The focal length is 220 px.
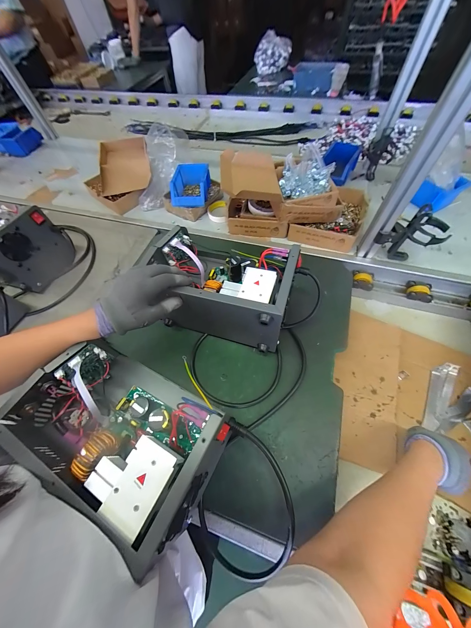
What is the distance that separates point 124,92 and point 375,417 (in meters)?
2.120

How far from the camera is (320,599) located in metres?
0.175

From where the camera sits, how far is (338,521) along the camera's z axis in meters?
0.266

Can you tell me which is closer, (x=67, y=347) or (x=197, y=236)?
(x=67, y=347)

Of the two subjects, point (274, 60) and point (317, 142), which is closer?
point (317, 142)

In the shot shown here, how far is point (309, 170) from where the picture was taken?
2.147ft

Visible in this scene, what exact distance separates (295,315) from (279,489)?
32.5cm

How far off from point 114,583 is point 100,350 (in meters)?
0.273

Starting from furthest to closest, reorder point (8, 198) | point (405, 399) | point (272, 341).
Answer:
point (8, 198) → point (405, 399) → point (272, 341)

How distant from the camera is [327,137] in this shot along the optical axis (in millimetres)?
1124

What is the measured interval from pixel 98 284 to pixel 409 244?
87.9 cm

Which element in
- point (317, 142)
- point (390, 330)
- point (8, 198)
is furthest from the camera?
point (317, 142)

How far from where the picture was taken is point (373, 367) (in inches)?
20.30

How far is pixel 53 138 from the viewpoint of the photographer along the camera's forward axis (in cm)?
111.4

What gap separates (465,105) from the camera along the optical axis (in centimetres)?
33.1

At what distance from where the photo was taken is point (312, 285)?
55.2cm

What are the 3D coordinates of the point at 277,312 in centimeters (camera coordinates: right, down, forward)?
(6.5, -0.2, 33.7)

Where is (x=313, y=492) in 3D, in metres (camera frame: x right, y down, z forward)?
(0.127, 0.292, 0.356)

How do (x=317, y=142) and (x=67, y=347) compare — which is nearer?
(x=67, y=347)

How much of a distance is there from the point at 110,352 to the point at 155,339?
0.398ft

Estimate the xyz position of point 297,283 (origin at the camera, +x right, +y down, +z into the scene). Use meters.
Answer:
(0.161, -0.078, 0.566)

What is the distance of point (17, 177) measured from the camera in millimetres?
918

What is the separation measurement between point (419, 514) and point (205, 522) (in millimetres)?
298
